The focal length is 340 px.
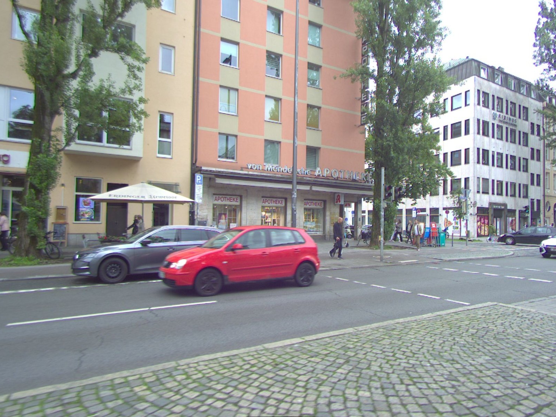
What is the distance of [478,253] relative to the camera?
1680 cm

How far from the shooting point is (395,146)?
62.8 feet

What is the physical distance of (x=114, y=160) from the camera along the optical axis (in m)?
18.6

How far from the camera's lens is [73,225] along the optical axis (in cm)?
1764

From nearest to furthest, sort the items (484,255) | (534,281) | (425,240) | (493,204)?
(534,281) < (484,255) < (425,240) < (493,204)

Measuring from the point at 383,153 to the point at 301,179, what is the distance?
5404 millimetres

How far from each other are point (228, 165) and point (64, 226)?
9.35 meters

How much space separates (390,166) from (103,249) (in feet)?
55.0

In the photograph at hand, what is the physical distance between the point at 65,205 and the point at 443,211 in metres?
40.0

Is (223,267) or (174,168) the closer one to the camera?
(223,267)

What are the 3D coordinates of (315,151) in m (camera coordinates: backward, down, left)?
(-25.25, -4.03, -2.74)

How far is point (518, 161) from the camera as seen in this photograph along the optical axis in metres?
44.4

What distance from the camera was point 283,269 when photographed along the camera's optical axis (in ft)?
26.5

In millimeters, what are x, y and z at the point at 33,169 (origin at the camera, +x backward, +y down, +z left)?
(-12162, -1302, 8566)

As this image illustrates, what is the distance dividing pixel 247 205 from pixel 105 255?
13820mm

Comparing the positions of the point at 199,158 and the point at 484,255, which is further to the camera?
the point at 199,158

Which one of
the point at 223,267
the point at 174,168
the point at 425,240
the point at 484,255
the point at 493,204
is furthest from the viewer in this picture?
the point at 493,204

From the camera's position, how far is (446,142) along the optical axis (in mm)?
42344

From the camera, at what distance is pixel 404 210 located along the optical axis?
48.4 meters

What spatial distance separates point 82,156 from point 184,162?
5.19m

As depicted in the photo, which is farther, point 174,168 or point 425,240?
point 425,240

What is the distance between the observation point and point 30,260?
1166 cm

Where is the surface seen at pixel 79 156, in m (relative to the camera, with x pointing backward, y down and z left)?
(-17.79, -2.59, 10.21)
